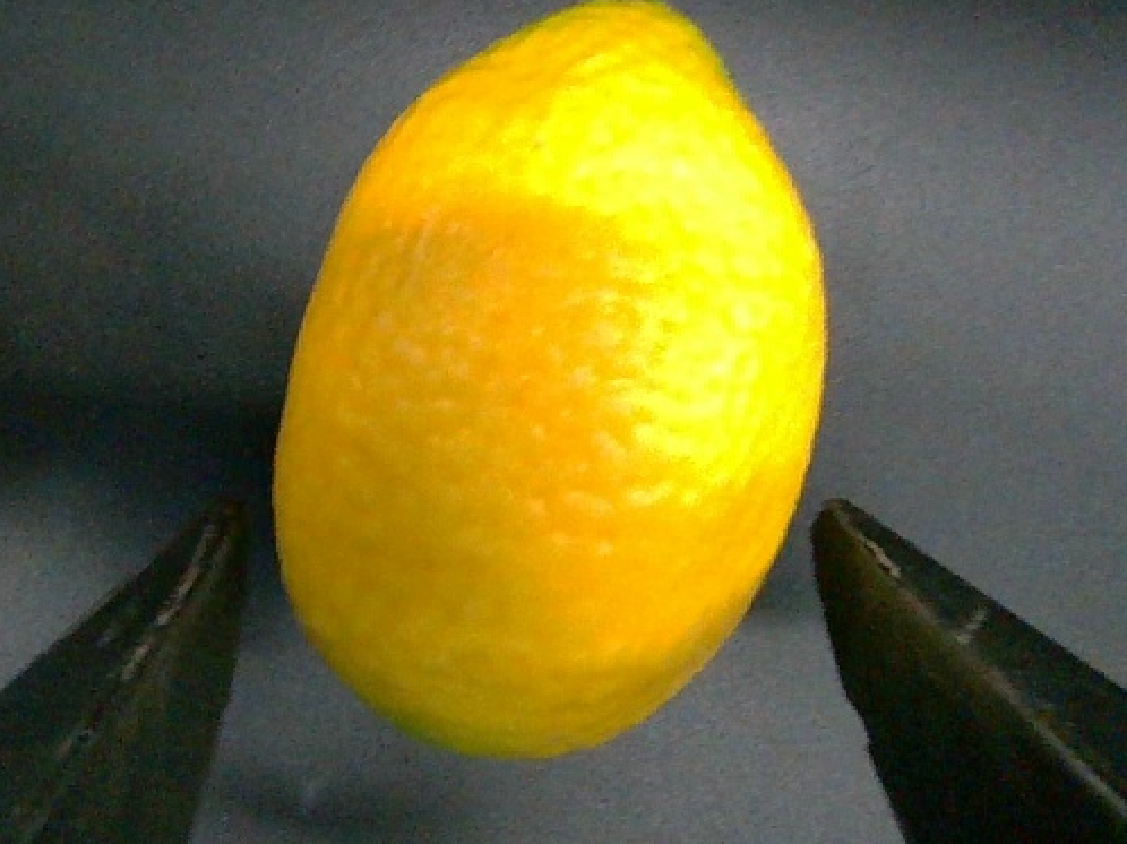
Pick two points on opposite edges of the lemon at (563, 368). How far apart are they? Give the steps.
True size ≈ 4.9 cm
Opposite edges: (308, 305), (815, 432)
Apparent size = √((815 − 308)² + (432 − 305)²) = 523 px
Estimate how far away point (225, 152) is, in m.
0.133
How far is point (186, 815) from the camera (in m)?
0.085
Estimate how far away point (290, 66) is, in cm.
13.3
